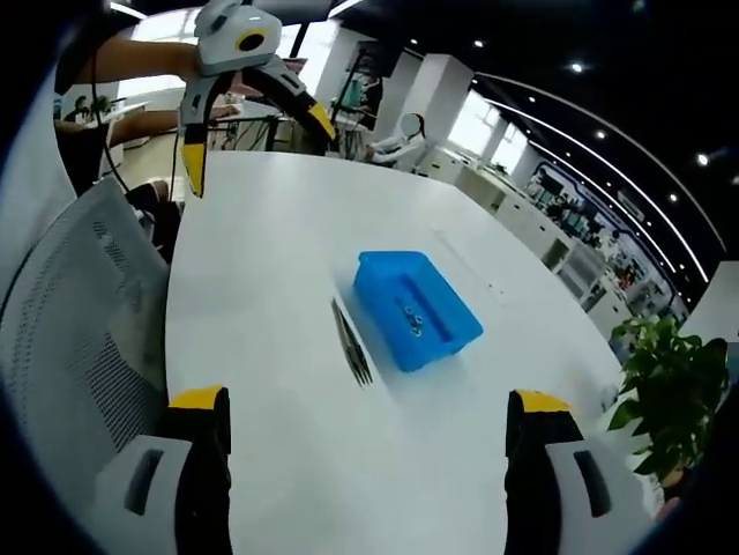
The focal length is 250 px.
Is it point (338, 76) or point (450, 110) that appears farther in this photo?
point (450, 110)

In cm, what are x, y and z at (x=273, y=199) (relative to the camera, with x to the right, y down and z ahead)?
(-20.6, -17.5, 46.2)

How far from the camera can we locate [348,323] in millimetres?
303

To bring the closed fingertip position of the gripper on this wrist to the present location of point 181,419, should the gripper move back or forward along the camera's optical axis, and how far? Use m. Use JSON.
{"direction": "back", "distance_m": 0.065}

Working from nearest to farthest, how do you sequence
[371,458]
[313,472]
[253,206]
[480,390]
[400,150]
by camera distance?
[313,472], [371,458], [480,390], [253,206], [400,150]

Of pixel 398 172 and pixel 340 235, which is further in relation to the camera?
pixel 398 172

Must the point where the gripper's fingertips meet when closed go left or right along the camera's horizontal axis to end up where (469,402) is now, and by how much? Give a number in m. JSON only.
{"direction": "right", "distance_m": 0.122}

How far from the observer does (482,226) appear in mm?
839

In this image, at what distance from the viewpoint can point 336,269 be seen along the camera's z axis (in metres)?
0.369

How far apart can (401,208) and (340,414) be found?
561 mm

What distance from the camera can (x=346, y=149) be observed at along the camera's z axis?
87.48 inches

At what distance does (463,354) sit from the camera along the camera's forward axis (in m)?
0.331

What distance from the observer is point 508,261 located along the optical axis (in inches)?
26.79

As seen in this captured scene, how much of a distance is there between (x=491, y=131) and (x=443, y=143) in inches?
75.73

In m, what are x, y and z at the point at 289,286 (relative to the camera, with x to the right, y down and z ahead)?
(-0.109, 0.004, 0.312)

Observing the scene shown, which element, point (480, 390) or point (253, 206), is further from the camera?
point (253, 206)

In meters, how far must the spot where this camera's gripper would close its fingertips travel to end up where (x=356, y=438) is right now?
0.116

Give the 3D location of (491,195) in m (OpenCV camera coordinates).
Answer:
(1.672, -1.217, 2.967)

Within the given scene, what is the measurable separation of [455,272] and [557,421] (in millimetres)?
452

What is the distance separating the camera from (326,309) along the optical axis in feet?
1.005

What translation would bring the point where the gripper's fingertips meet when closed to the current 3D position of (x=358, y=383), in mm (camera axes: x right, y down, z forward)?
(-18, 46, 122)

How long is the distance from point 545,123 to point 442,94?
2424mm

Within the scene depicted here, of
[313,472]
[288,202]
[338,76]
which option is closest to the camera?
[313,472]

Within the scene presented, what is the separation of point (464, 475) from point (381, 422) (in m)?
0.119

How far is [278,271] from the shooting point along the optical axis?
32.4cm

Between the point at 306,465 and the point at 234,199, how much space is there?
46.5 cm

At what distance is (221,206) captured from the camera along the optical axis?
0.385 meters
